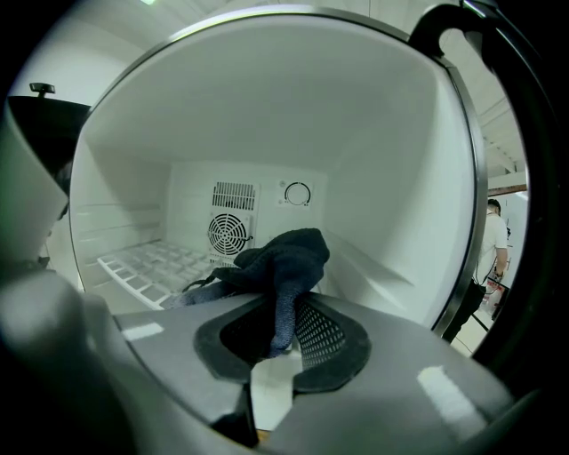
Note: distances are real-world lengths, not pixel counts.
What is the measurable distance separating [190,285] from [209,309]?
11.4cm

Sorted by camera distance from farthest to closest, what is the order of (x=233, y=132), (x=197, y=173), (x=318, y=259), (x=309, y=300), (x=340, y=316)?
(x=197, y=173) → (x=233, y=132) → (x=318, y=259) → (x=309, y=300) → (x=340, y=316)

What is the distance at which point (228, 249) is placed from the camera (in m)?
0.245

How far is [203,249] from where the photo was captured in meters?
0.255

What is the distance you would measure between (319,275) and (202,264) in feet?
0.664

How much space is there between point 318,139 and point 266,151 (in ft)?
0.278

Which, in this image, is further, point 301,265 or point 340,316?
point 301,265

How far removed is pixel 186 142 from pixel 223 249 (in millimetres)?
195

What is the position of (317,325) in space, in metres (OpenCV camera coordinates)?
(0.019, 0.063, 0.072)

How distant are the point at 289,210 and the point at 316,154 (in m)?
0.105

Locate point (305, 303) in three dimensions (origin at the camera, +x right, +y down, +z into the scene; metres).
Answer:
(0.012, 0.054, 0.084)

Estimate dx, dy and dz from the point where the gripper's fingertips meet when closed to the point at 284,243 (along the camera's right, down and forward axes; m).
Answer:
(0.005, -0.037, 0.002)

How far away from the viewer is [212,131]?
0.131m

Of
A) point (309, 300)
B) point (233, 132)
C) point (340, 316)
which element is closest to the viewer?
point (340, 316)

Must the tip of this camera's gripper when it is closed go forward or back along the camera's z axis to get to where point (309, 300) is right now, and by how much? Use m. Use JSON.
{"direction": "back", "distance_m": 0.022}

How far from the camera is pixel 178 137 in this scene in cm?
13.2

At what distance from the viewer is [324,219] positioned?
0.222 metres

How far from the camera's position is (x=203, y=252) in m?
0.251

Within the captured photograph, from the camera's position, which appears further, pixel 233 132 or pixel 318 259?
pixel 233 132

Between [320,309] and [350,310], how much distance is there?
18 mm

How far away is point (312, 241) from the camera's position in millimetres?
114

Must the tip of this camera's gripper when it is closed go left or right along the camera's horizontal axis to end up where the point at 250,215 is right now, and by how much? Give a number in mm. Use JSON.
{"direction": "left", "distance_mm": 62}

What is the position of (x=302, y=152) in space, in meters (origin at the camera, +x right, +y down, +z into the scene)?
(0.021, -0.101, 0.173)

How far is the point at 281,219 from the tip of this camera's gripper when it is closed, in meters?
0.148

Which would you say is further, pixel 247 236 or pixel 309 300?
pixel 247 236

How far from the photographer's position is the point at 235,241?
0.243m

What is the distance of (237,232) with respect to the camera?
242mm
